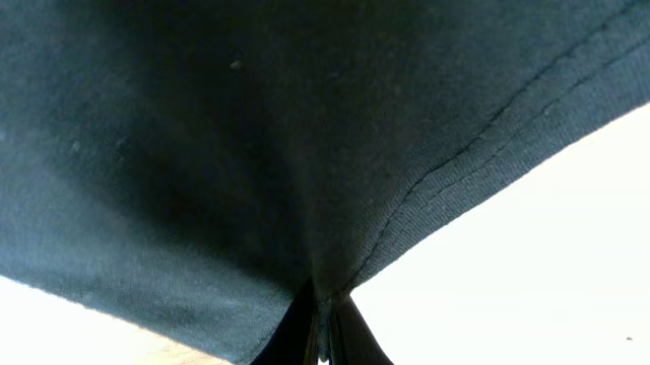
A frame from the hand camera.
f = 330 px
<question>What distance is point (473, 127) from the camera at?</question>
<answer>7.7 cm</answer>
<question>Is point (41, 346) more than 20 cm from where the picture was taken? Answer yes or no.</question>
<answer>no</answer>
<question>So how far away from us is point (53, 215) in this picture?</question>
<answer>8.1 cm</answer>
